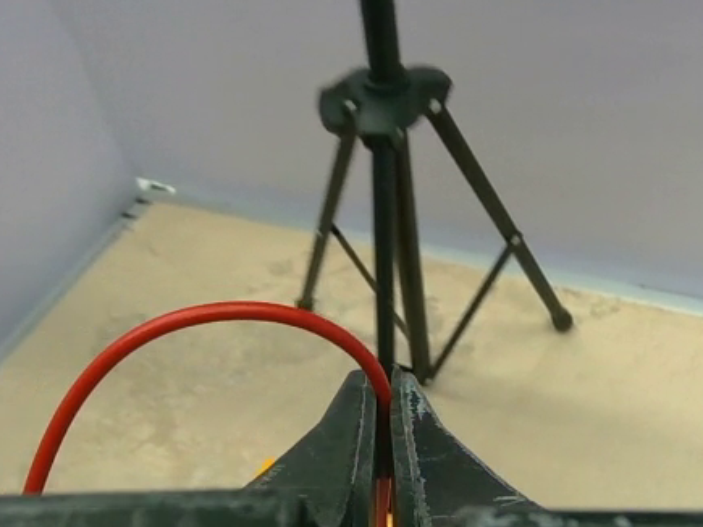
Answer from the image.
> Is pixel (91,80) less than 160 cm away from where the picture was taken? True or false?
True
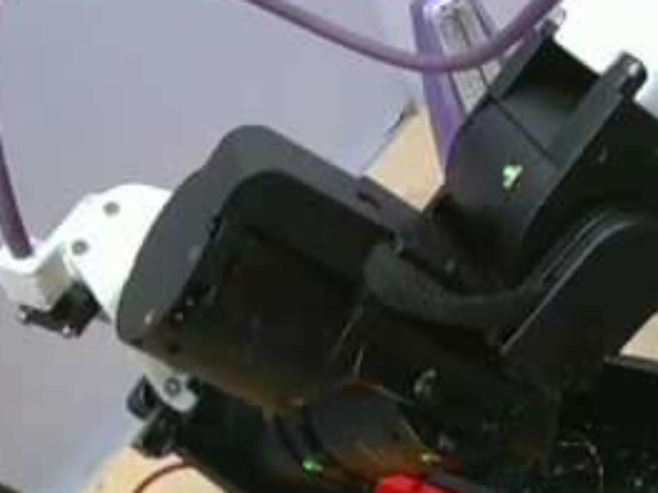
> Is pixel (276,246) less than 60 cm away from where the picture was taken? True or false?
True
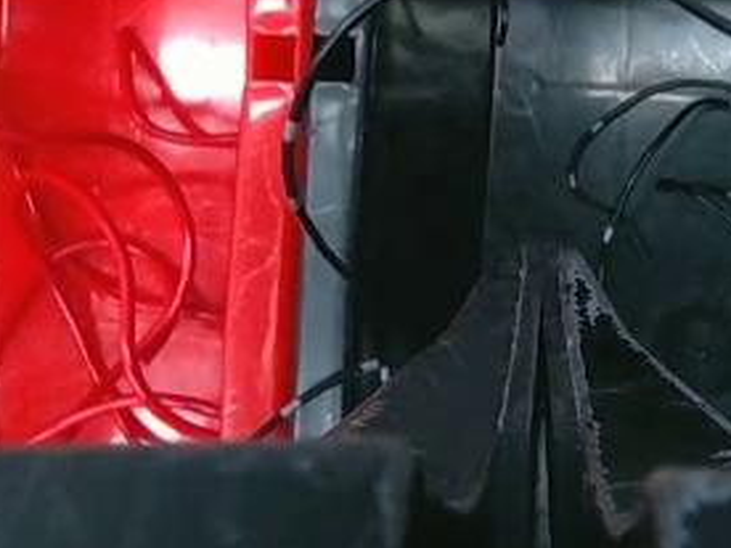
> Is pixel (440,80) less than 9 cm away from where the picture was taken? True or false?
False
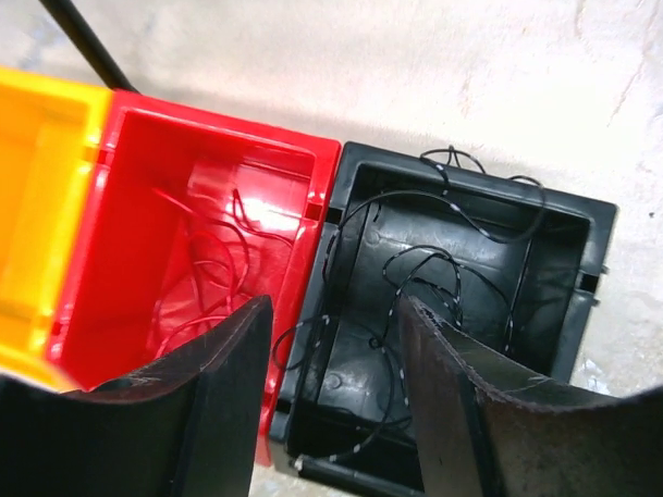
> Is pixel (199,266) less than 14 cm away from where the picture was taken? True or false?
False
